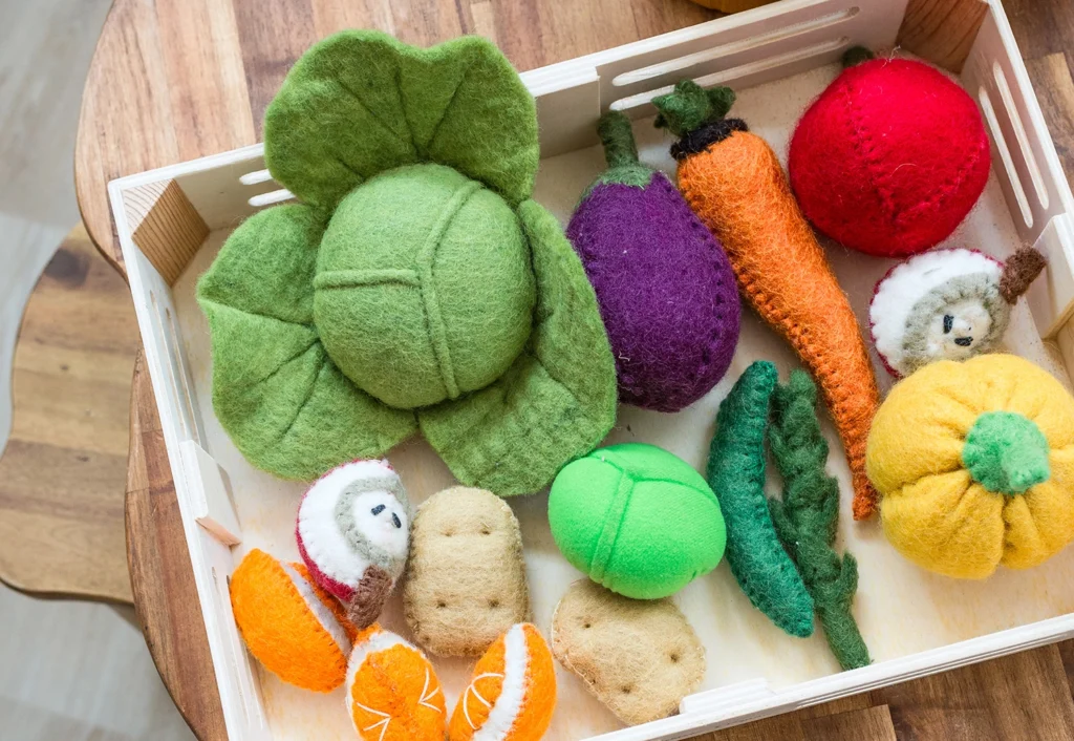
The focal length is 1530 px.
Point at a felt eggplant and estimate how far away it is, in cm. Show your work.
Position in the image: (656, 278)
Edge pixels: (606, 115), (691, 401)
Size in the image = sqrt((691 - 606)^2 + (401 - 115)^2) = 298 px
Actual size: about 10.6 cm
Depth = focal length * actual size / size in the image = 1530 * 10.6 / 298 = 54.4 cm
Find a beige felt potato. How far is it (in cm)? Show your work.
Position in the image: (465, 572)
Edge pixels: (458, 654), (472, 488)
Size in the image = sqrt((472 - 458)^2 + (654 - 488)^2) = 167 px
Actual size: about 6.0 cm
Depth = focal length * actual size / size in the image = 1530 * 6.0 / 167 = 55.0 cm
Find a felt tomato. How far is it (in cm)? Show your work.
Position in the image: (890, 157)
Edge pixels: (819, 230), (957, 84)
Size in the image = sqrt((957 - 819)^2 + (230 - 84)^2) = 201 px
Actual size: about 7.3 cm
Depth = focal length * actual size / size in the image = 1530 * 7.3 / 201 = 55.6 cm
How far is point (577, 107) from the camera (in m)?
0.58
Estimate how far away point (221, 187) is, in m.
0.59
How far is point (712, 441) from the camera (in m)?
0.58
